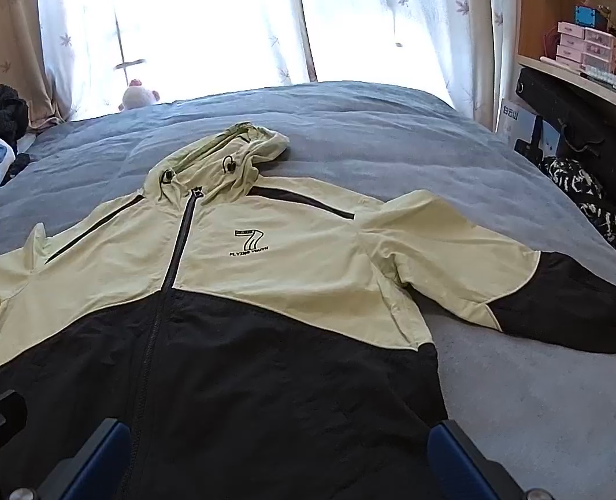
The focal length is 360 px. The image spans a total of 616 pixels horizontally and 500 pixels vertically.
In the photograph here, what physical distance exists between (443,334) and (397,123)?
680mm

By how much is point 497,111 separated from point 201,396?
151.6cm

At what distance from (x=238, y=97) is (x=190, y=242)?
32.95 inches

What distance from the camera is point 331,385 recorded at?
27.6cm

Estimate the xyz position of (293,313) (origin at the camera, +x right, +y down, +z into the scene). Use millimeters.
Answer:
(-15, 64, 351)

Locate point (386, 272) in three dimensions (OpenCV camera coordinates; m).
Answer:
(0.089, 0.024, 0.398)

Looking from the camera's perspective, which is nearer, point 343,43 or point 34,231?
point 34,231

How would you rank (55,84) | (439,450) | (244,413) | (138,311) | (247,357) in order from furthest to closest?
(55,84) → (138,311) → (247,357) → (244,413) → (439,450)

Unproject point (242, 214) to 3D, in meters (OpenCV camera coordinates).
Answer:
(-0.096, -0.055, 0.525)

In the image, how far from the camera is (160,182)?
612 millimetres

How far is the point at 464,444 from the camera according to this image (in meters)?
0.083

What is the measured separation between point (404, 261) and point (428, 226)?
113 millimetres

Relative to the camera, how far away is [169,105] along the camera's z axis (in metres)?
1.201

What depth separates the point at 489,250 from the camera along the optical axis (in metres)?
0.449

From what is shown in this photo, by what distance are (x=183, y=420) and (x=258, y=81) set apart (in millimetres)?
1350

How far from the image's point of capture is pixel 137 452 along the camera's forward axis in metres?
0.221

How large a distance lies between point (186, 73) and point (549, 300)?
1.454 metres

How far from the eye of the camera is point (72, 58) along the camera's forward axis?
110.6 centimetres

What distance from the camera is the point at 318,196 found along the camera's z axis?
1.792 feet

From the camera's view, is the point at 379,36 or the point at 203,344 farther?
the point at 379,36

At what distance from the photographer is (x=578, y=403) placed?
24.7 centimetres

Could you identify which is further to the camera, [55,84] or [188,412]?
[55,84]

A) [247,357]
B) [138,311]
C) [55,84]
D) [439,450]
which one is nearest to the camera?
[439,450]
